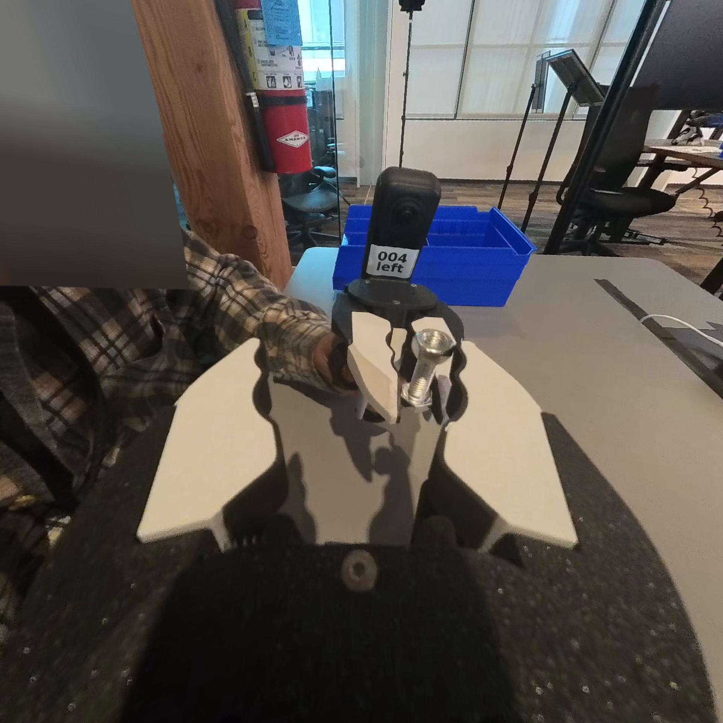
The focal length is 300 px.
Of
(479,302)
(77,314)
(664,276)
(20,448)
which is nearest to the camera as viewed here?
(20,448)

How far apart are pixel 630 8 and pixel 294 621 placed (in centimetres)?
601.7

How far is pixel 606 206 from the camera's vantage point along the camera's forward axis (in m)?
1.887

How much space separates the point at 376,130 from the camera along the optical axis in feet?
12.484

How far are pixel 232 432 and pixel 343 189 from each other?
4553mm

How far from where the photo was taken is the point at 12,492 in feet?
0.602

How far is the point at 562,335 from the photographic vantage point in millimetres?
451

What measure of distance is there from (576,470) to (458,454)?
0.027 meters

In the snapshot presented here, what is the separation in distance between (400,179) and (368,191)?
4335 millimetres

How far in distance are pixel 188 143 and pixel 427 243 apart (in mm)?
512

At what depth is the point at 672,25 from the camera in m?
2.530

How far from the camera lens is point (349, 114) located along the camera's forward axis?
12.203 feet

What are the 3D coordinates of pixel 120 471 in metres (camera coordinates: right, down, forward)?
(-0.054, 0.025, 0.069)

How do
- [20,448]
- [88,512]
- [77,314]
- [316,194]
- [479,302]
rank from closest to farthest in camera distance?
[88,512] → [20,448] → [77,314] → [479,302] → [316,194]

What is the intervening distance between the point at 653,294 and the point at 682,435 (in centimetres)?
34.9

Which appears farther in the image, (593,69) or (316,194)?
(593,69)

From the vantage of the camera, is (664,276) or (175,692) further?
(664,276)

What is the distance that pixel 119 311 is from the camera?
27.1cm

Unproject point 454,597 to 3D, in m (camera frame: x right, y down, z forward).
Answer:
(0.014, 0.036, 0.047)

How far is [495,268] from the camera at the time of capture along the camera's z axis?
0.452 meters

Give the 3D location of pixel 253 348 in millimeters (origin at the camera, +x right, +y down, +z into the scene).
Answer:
(-41, -5, 116)

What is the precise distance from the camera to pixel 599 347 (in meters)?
0.428
